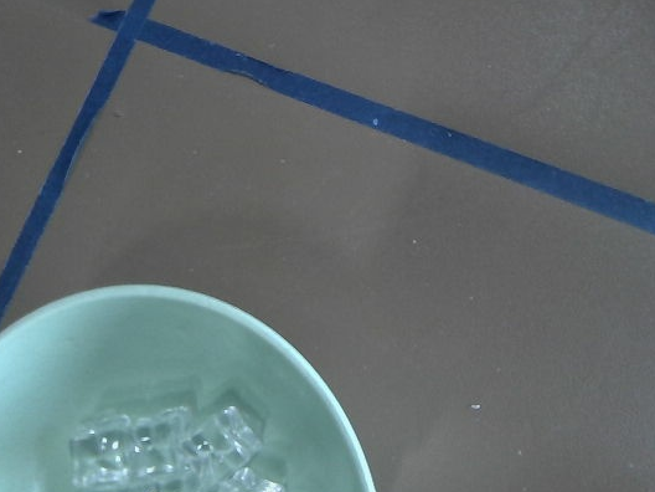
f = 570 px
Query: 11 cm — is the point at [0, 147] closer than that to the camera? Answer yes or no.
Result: no
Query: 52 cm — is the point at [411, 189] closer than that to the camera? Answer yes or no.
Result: yes
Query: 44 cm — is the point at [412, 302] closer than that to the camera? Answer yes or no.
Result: yes
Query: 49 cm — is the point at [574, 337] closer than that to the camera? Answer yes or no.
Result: yes
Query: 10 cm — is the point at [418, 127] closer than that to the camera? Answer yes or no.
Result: no
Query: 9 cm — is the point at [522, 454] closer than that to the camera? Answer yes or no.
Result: no
